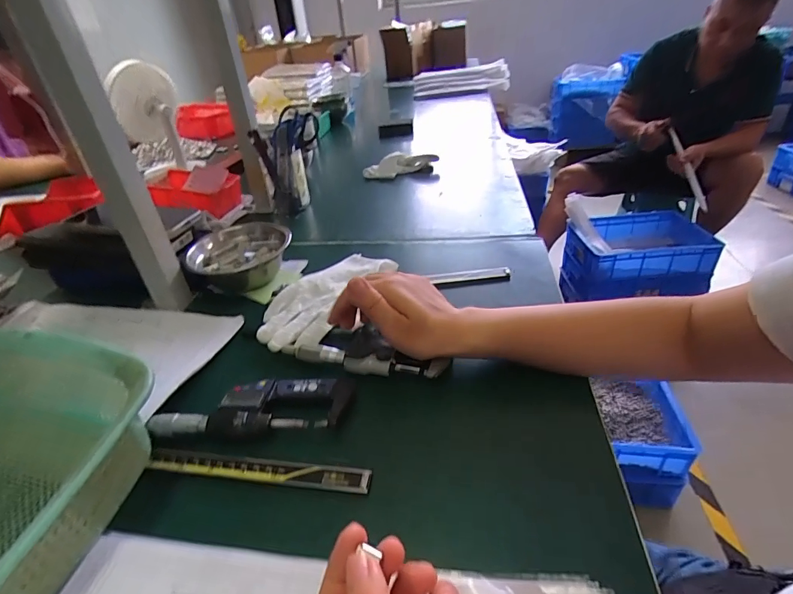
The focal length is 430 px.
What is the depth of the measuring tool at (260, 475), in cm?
31.6
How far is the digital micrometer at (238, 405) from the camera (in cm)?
36.0
